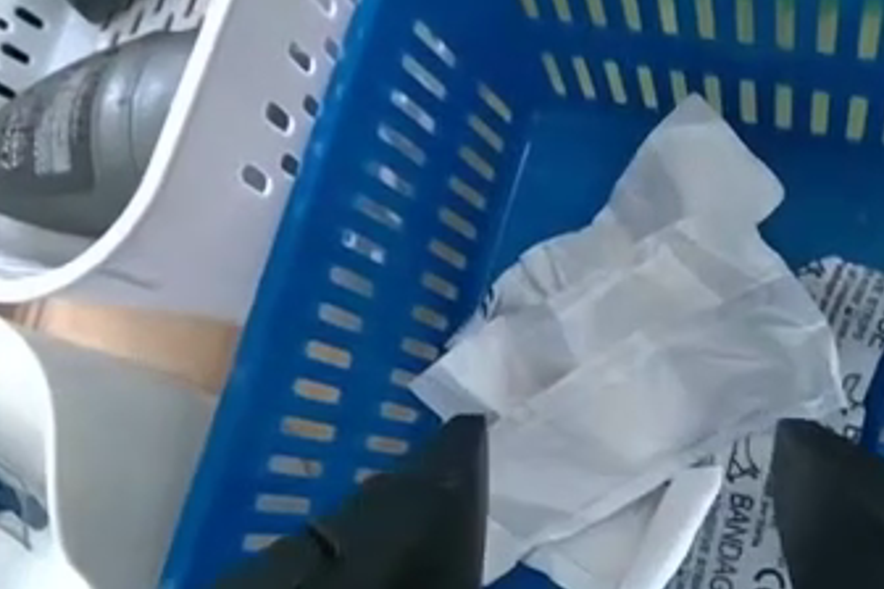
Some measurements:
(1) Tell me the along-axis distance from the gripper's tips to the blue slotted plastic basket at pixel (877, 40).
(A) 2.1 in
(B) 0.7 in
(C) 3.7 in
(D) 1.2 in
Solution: A
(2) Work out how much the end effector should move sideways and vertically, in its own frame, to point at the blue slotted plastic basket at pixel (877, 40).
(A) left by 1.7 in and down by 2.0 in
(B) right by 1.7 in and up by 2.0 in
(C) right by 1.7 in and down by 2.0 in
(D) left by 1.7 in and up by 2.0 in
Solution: B
